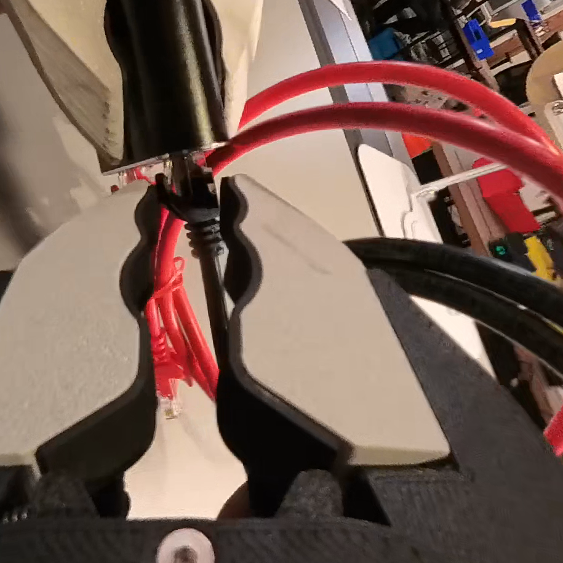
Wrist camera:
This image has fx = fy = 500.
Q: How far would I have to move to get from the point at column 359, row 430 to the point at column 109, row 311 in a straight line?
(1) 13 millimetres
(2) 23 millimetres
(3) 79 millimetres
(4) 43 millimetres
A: 4
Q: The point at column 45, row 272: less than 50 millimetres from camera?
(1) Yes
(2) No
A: 2
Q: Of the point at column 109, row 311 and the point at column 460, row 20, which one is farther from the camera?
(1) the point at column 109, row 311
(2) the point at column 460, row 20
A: 2
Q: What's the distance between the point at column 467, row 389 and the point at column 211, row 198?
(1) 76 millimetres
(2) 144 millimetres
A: 1
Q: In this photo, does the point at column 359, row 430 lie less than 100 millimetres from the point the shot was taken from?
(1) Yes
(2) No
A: 1
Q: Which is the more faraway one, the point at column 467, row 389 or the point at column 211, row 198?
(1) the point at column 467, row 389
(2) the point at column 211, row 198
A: 2
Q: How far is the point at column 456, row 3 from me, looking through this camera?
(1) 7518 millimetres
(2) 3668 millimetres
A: 2
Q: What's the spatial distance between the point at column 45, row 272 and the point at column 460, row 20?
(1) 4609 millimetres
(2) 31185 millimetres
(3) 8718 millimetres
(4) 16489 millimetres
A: 1
